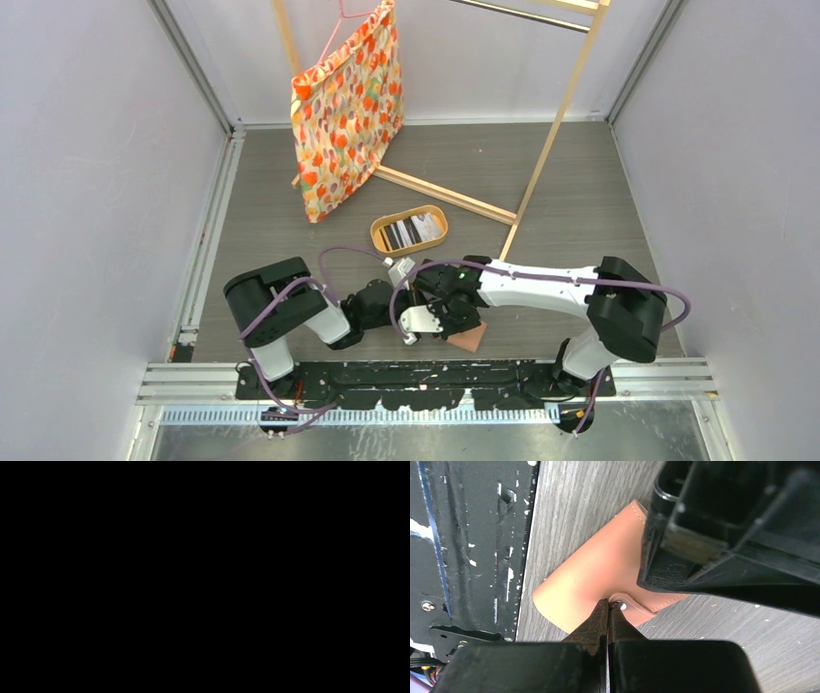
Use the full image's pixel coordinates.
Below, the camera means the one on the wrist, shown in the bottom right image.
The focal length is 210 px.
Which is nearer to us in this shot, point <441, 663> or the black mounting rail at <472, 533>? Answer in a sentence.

The black mounting rail at <472, 533> is closest.

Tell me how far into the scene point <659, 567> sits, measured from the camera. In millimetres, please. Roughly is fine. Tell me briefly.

Maybe 97 mm.

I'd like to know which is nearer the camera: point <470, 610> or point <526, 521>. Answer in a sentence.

The nearer one is point <526, 521>.

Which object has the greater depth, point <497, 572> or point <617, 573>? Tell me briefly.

Looks like point <497, 572>.

